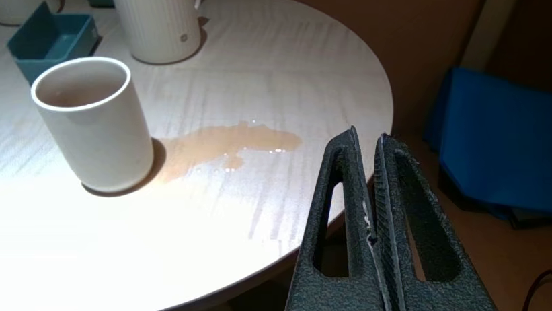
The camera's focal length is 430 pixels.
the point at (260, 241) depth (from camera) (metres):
0.36
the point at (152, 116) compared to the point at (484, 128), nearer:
point at (152, 116)
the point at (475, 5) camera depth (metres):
0.75
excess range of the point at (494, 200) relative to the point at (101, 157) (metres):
0.30
